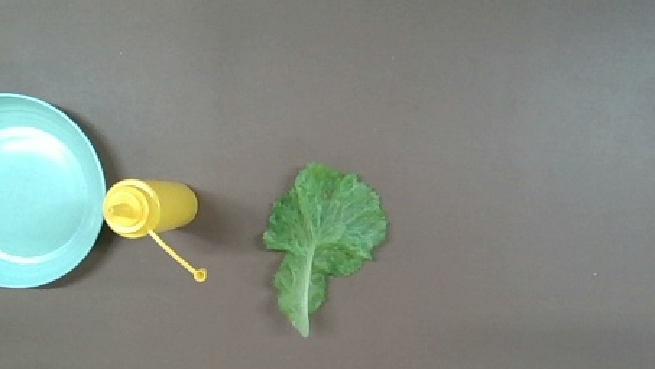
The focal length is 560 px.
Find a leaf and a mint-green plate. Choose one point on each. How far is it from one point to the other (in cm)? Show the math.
Leaf: pixel (327, 226), depth ≈ 57.4 cm
Mint-green plate: pixel (9, 181), depth ≈ 58.9 cm
Difference across the image ≈ 34.0 cm
Depth difference = 58.9 − 57.4 = 1.5 cm
Straight-line distance = √(difference across the image² + depth difference²) = √(34.0² + 1.5²) = 34.0 cm
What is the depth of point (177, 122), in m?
0.58
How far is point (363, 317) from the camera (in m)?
0.60
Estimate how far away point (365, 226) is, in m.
0.58
